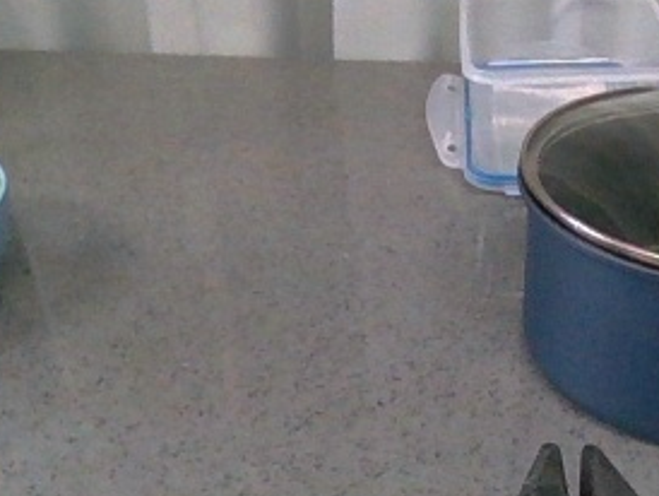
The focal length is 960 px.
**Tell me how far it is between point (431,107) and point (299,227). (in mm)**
172 mm.

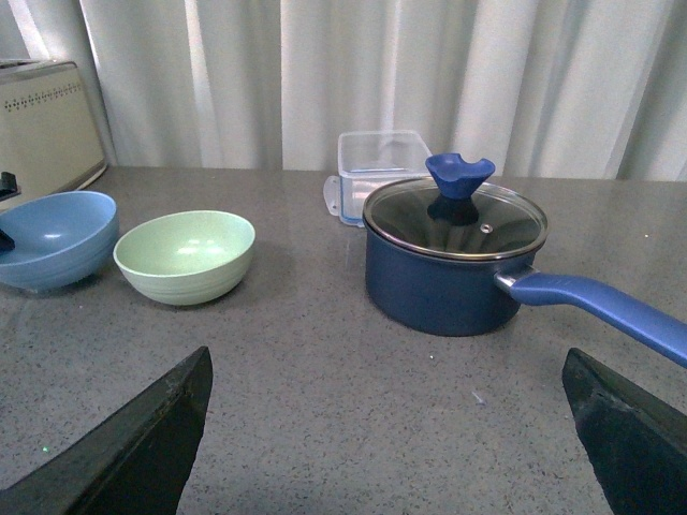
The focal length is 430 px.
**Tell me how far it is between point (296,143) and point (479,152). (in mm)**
316 mm.

